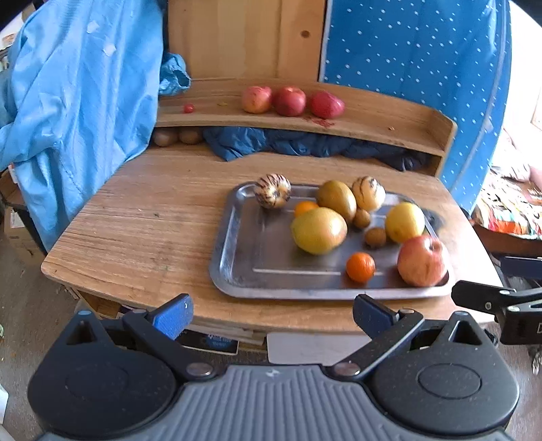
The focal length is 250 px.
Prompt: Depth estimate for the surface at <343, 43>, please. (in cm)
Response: The surface at <343, 43> sits about 40.6 centimetres away.

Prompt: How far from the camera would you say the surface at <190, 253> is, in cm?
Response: I'd say 29.8 centimetres.

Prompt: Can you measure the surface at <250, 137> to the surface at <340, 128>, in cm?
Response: About 17.9 centimetres apart.

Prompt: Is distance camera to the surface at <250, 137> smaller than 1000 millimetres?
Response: Yes

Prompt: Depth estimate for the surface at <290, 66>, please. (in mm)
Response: Close to 466 millimetres.

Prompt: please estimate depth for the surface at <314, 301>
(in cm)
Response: Looks like 25.8 centimetres.

